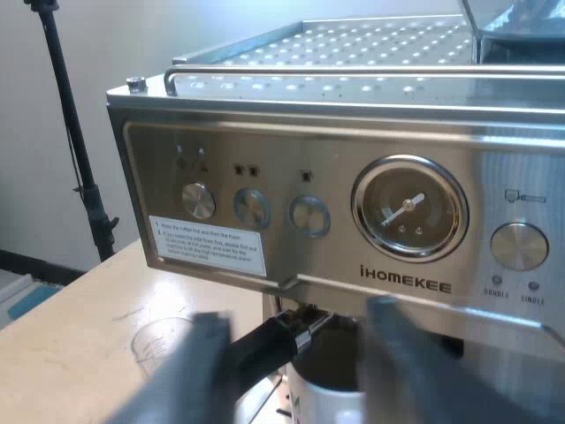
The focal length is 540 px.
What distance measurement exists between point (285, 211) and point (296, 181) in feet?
0.06

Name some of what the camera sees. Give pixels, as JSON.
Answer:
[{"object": "measuring glass", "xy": [160, 340]}]

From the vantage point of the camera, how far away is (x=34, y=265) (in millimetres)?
2129

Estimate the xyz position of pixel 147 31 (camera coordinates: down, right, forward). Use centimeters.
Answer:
(-43.9, -32.8, 133.5)

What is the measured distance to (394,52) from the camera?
0.30 metres

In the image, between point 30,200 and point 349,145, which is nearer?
point 349,145

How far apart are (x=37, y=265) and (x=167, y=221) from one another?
205.1cm

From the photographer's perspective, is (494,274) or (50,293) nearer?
(494,274)

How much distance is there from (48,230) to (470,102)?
200.2cm

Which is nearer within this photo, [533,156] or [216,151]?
[533,156]

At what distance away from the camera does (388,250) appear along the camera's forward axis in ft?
0.74

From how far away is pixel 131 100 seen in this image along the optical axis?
261mm

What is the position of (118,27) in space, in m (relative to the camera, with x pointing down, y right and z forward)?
(-0.460, -0.409, 1.373)

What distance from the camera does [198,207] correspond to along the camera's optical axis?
267 millimetres

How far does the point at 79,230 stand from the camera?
6.191 feet

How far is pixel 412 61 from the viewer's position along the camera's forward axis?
27.3cm

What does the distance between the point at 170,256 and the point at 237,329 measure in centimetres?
33.4

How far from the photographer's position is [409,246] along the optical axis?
0.22 meters
